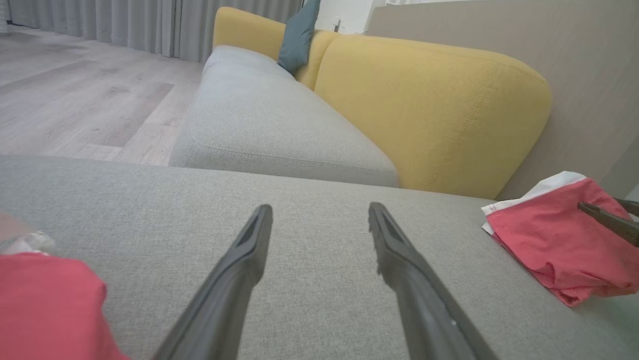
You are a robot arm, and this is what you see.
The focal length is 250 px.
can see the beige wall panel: true
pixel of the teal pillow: column 298, row 35
